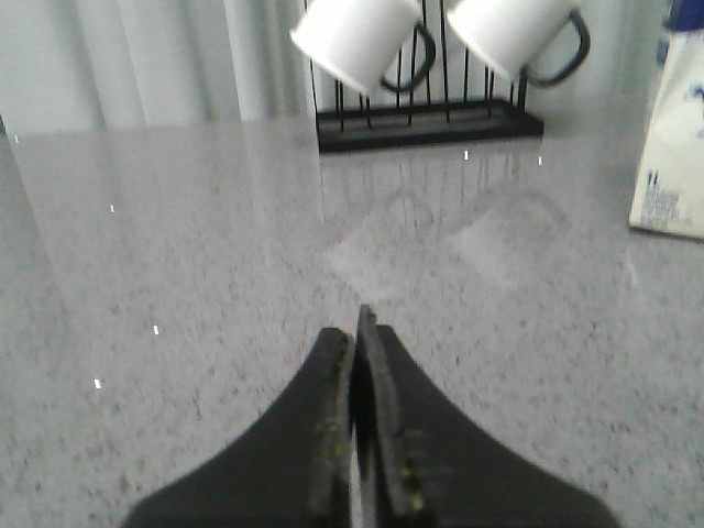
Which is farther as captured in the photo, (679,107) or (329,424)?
(679,107)

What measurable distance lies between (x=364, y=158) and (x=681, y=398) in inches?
13.99

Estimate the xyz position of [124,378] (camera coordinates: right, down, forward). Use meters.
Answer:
(-0.102, 0.061, 0.244)

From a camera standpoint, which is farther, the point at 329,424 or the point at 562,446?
the point at 562,446

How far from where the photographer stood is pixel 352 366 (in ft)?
0.316

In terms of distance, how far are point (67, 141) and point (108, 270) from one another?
1.238 ft

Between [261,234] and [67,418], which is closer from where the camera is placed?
[67,418]

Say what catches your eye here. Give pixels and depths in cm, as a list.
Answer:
- milk (673,144): 31.6 cm

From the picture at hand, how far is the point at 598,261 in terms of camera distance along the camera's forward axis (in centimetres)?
31.7

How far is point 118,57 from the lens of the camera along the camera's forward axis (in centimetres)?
66.1

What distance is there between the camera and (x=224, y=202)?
437mm

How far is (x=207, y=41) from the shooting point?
673mm

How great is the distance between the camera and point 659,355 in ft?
0.782

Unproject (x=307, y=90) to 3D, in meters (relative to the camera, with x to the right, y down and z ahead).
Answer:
(-0.057, -0.192, 0.689)

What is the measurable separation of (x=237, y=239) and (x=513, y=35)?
0.303m

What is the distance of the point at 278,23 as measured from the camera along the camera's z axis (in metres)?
0.655

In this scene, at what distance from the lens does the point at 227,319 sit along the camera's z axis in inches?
11.13

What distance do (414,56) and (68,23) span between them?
0.413 metres
